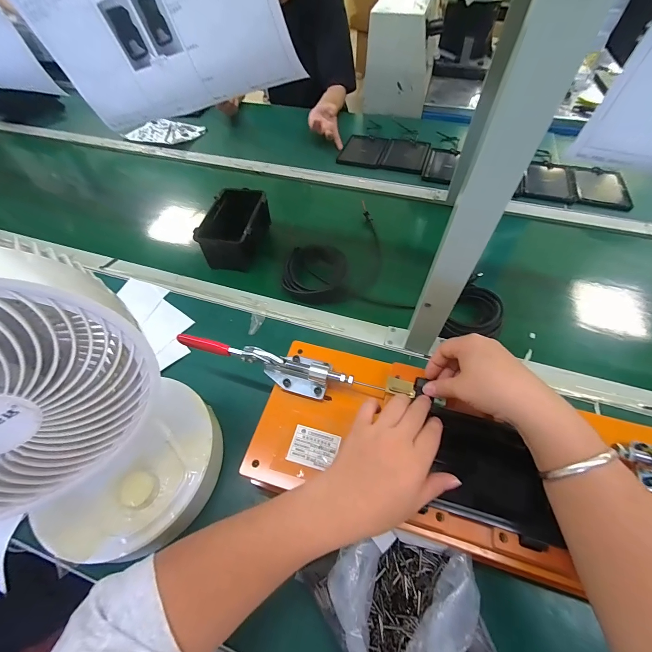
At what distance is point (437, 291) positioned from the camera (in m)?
0.395

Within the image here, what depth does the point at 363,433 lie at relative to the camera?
0.294m

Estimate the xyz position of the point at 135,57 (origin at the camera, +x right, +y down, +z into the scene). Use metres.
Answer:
(-0.201, -0.284, 0.334)

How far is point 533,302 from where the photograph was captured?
4.564 feet

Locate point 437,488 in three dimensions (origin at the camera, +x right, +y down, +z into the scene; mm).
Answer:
(103, 149, 290)

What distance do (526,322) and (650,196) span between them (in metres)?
0.685

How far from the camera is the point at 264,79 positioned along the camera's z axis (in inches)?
12.21

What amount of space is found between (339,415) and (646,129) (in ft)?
1.220

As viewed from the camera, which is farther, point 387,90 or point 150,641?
point 387,90

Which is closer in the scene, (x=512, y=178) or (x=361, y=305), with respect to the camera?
(x=512, y=178)

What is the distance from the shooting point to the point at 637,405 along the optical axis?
450 mm

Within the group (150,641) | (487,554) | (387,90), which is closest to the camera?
(150,641)

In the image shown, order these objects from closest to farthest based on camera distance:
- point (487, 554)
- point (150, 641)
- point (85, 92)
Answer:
point (150, 641) < point (487, 554) < point (85, 92)

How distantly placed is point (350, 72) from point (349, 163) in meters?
0.466

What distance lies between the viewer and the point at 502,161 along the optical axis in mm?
263

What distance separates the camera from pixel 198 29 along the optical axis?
0.962 feet

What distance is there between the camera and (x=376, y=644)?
0.300m

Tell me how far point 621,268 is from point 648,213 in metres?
0.583

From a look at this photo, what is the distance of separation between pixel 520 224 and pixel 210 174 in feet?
5.107

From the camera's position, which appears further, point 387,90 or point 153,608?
point 387,90

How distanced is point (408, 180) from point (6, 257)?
0.807 metres

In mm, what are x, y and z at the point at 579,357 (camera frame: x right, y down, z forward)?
(1063, 132, 1321)

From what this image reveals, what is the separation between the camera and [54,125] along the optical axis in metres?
1.144
